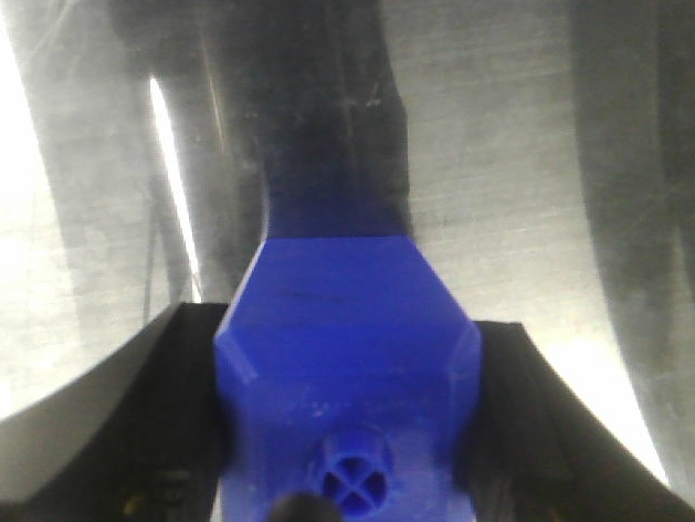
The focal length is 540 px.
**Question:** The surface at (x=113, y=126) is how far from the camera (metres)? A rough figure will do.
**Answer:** 0.14 metres or so.

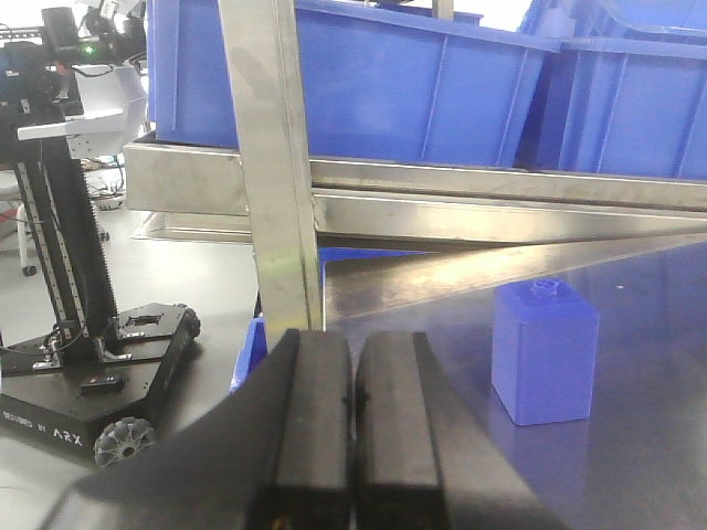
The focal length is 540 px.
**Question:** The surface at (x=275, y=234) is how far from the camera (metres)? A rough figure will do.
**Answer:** 0.55 metres or so.

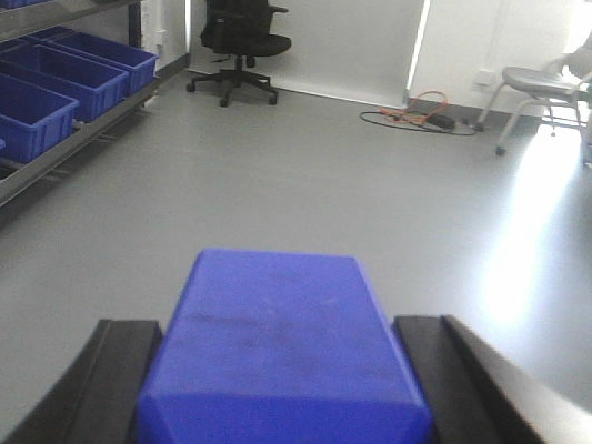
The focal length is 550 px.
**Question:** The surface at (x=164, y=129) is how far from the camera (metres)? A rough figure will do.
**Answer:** 2.95 metres or so.

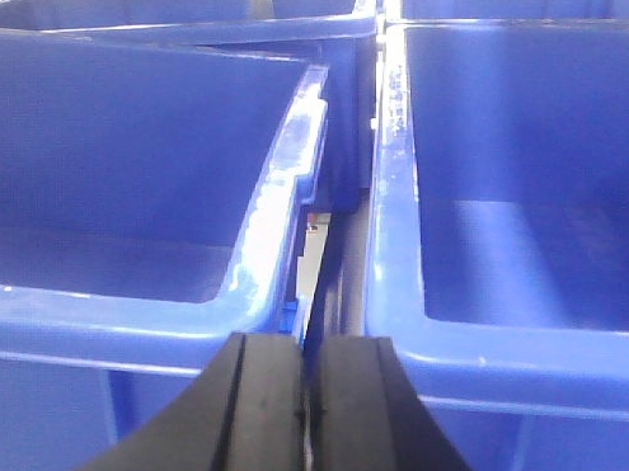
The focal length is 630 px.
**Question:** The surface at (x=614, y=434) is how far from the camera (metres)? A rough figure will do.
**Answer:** 0.18 metres or so.

